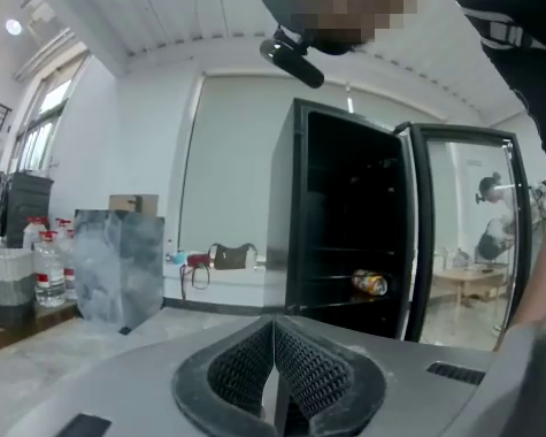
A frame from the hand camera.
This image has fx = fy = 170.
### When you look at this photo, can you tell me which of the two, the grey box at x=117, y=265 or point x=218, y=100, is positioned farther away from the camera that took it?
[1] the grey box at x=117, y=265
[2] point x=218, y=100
2

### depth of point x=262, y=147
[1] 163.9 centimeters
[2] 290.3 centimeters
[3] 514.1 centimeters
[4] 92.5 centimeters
1

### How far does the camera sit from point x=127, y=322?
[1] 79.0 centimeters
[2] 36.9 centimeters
1

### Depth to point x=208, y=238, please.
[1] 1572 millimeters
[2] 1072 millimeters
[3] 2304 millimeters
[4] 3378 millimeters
1

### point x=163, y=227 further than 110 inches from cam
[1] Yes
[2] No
2

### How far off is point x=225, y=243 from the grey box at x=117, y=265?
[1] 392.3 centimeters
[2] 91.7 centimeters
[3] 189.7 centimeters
2

